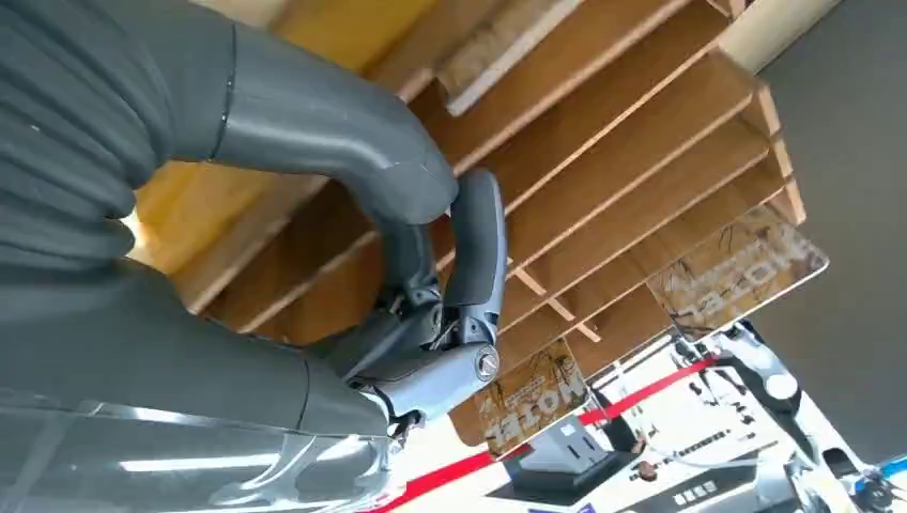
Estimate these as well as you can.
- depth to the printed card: 8.5 in
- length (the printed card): 2.2 in
